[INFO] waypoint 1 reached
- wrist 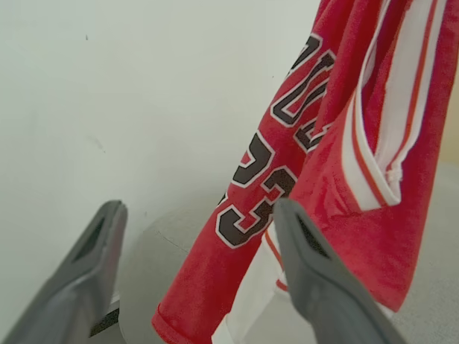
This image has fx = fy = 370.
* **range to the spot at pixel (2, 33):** 440 mm
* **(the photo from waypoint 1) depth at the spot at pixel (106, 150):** 631 mm
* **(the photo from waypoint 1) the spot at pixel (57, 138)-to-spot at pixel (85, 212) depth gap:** 87 mm
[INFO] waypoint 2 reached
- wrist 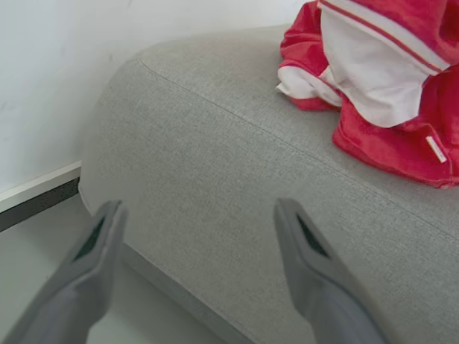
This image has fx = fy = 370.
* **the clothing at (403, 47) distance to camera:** 319 mm
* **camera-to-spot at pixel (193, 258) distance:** 417 mm
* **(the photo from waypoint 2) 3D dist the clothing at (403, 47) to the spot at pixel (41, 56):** 417 mm
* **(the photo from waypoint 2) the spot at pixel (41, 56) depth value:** 457 mm
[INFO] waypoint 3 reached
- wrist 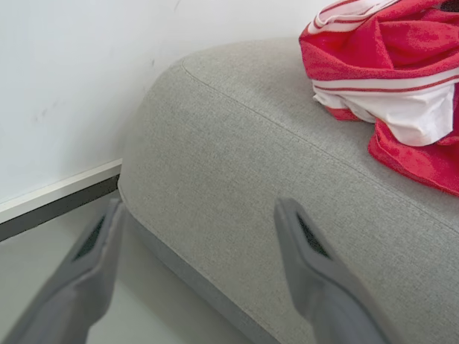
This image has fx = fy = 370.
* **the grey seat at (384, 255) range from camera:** 345 mm
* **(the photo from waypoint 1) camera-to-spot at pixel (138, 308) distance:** 596 mm
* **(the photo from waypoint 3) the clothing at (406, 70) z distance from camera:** 373 mm
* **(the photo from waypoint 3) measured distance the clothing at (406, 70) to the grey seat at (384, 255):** 180 mm
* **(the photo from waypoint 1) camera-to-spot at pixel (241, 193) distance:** 290 mm
